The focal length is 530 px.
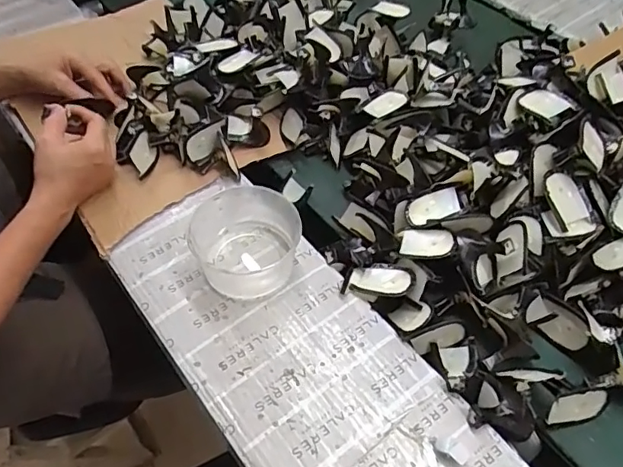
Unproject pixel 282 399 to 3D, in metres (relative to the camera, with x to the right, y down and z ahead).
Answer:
(-0.027, 0.159, 0.508)

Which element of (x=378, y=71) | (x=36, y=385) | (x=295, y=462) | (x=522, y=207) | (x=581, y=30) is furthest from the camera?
(x=581, y=30)

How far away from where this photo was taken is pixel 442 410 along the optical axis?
502mm

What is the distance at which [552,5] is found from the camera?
3.144ft

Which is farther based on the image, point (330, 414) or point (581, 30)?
point (581, 30)

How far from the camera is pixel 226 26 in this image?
871 mm

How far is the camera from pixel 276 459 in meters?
0.477

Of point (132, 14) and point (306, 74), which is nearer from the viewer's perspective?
point (306, 74)

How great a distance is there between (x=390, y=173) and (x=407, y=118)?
0.117m

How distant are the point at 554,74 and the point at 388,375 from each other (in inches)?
17.52

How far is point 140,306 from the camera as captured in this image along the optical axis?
0.576 metres

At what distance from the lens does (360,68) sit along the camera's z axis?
2.468ft

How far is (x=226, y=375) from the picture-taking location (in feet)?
1.715

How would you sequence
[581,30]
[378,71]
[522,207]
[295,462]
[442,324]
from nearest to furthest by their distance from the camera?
[295,462] → [442,324] → [522,207] → [378,71] → [581,30]

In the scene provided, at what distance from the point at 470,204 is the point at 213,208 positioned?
0.284 m

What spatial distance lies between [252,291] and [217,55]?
1.230 feet

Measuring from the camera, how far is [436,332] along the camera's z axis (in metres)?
0.552

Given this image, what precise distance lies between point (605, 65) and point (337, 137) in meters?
0.346

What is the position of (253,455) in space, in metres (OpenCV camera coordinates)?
(-0.052, 0.202, 0.481)

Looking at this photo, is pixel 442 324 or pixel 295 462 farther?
pixel 442 324

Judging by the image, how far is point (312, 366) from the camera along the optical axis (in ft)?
1.738

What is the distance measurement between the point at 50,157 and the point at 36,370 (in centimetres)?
27.5

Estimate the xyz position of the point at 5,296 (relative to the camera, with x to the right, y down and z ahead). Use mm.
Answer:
(-323, 66, 561)
